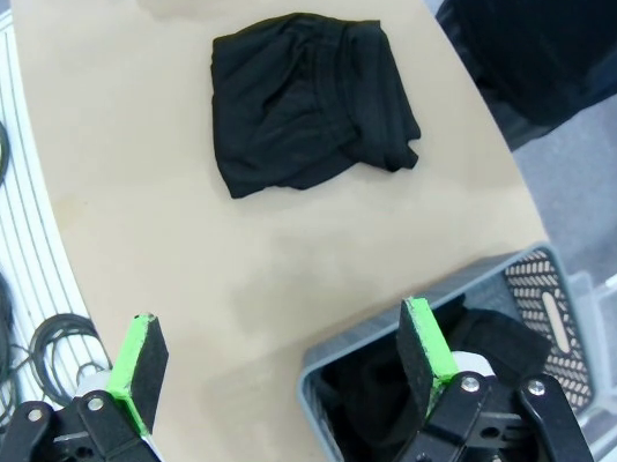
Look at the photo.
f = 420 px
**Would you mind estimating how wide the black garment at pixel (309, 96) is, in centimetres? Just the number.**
24.0

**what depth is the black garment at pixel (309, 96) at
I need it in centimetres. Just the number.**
48.6

